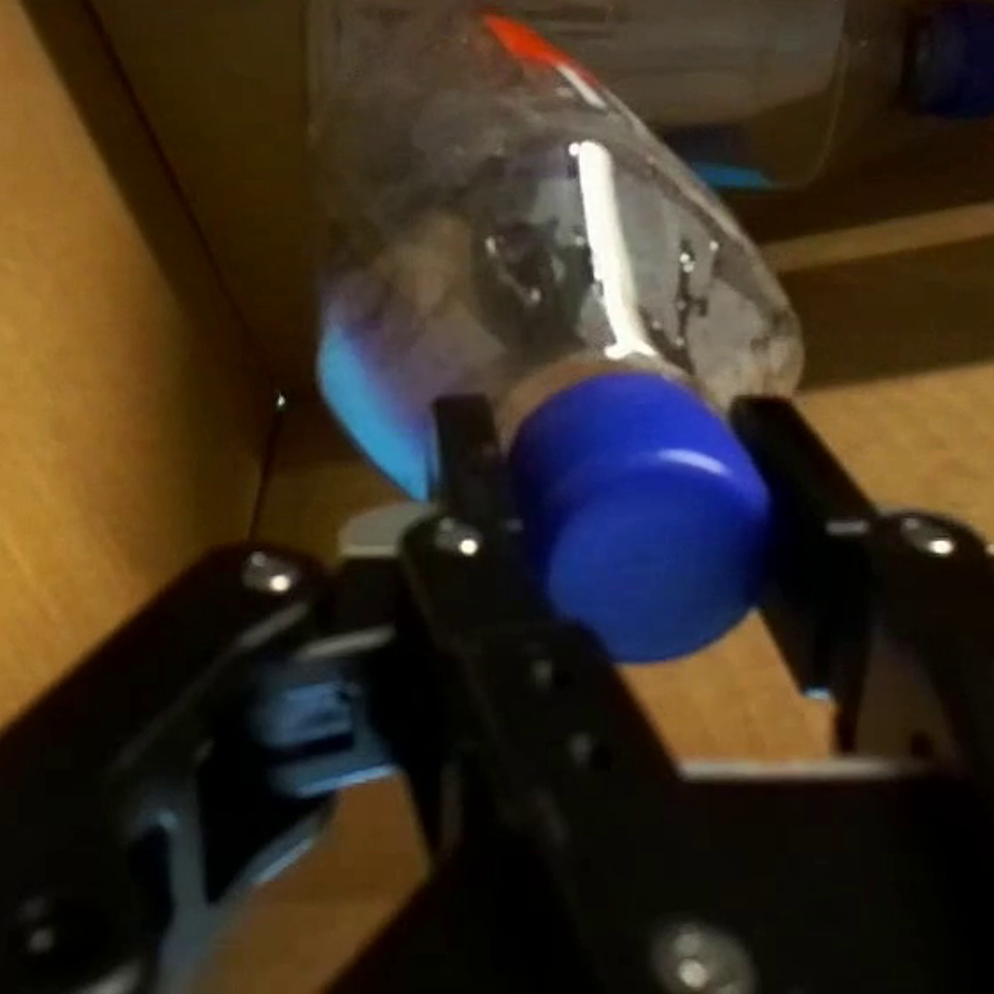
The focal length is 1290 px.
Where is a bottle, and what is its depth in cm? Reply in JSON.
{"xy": [550, 285], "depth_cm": 18.0}
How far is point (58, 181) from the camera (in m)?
0.28
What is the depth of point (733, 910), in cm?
7.3
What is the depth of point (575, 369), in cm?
16.8
